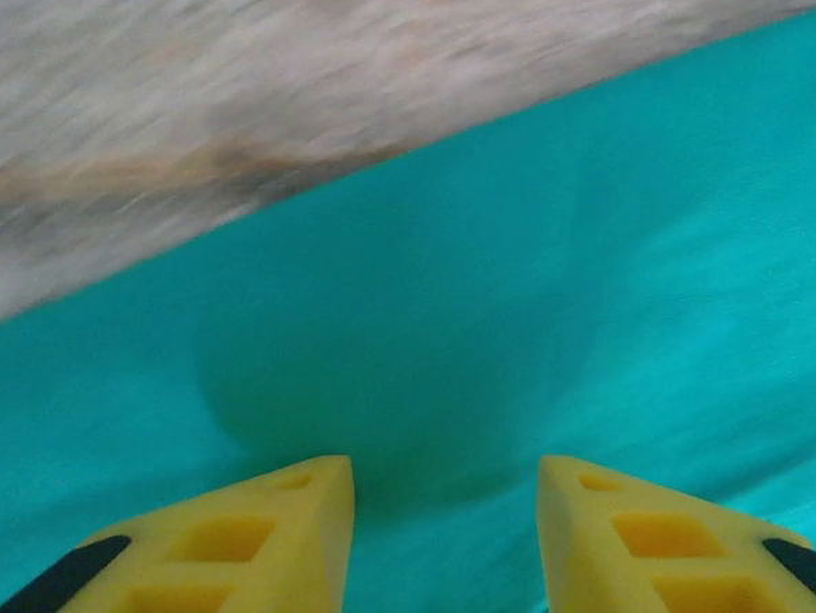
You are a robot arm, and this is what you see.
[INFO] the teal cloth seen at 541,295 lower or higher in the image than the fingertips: higher
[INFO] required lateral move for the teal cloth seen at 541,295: right
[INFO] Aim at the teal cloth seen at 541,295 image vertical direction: up
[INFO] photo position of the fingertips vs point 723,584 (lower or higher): higher
